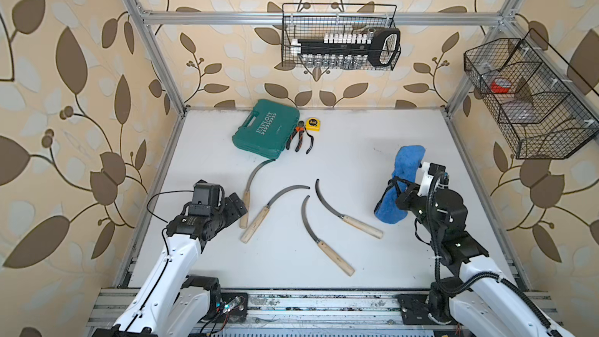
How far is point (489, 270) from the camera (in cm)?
54.3
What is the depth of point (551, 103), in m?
0.727
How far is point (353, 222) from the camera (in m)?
0.902
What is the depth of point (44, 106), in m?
0.616
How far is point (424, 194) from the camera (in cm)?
72.2
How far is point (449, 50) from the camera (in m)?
1.041
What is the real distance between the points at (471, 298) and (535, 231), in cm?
39.0
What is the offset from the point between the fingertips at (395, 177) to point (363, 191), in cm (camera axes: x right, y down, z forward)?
-5.8, 7.0, 15.0
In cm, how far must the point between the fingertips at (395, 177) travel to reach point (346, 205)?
20.2
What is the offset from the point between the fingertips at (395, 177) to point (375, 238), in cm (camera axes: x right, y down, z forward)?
-4.3, 19.5, 5.4
